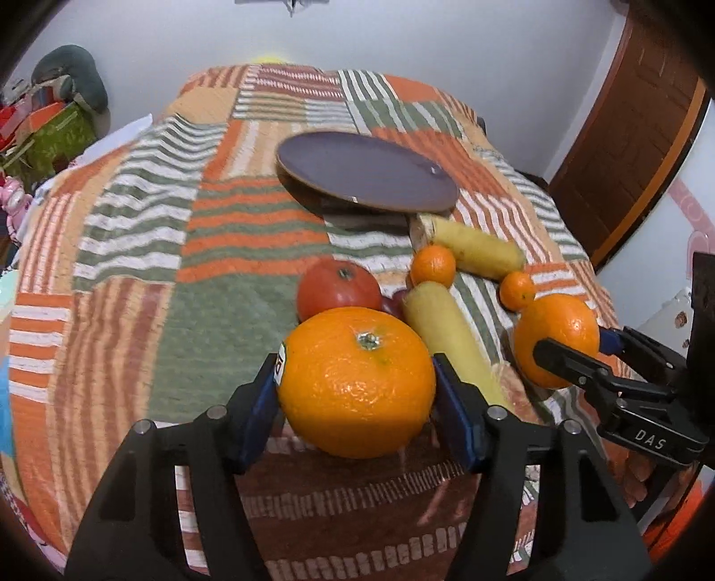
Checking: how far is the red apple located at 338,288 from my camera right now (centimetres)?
14.0 centimetres.
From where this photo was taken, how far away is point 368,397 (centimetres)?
8.1 centimetres.
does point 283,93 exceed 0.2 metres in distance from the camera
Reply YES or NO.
YES.
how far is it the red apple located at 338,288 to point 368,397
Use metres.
0.069 metres.
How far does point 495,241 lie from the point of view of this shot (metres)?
0.215 metres.
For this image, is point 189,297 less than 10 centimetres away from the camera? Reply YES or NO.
NO.
